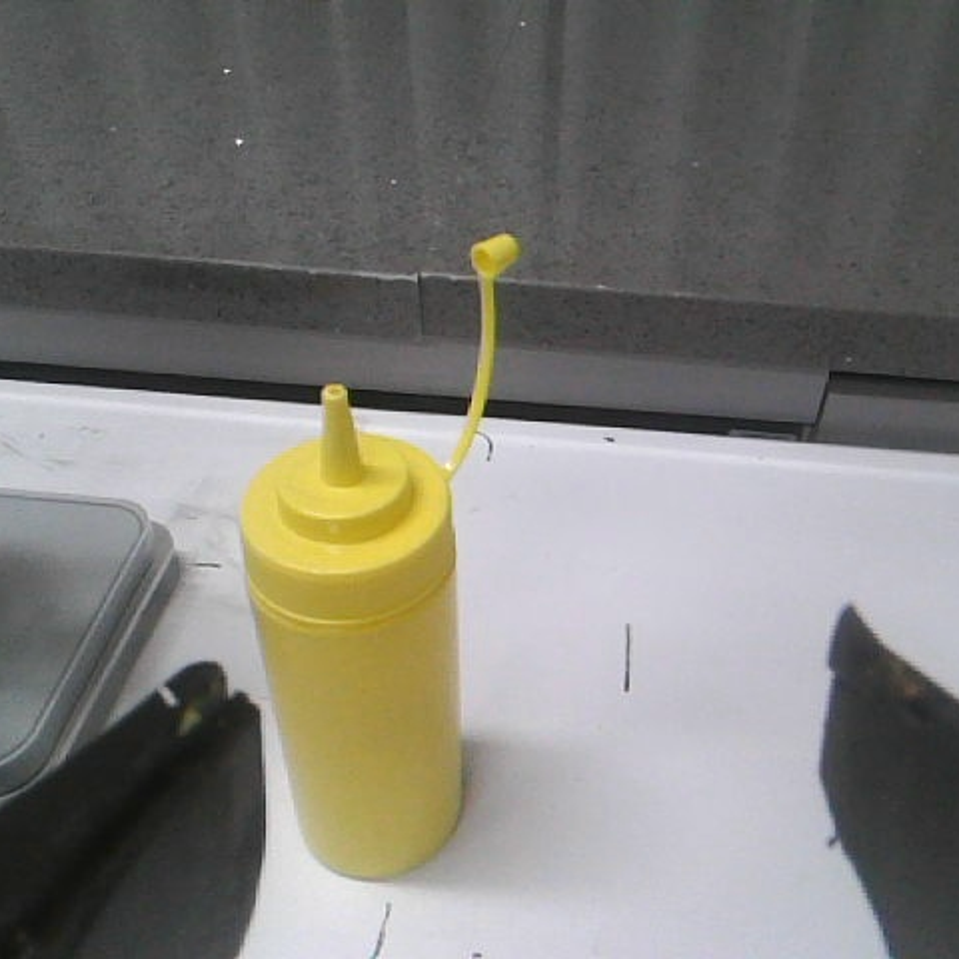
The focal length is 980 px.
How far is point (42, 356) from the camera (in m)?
0.583
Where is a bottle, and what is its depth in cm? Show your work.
Position in the image: (346, 518)
Edges: (243, 536), (454, 558)
Apparent size = √((454 - 243)² + (558 - 536)²) = 212 px
Actual size ≈ 5.9 cm
Distance from the camera = focal length × actual size / apparent size = 980 × 5.9 / 212 = 27.3 cm
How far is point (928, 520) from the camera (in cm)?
51.3
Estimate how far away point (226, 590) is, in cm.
46.4
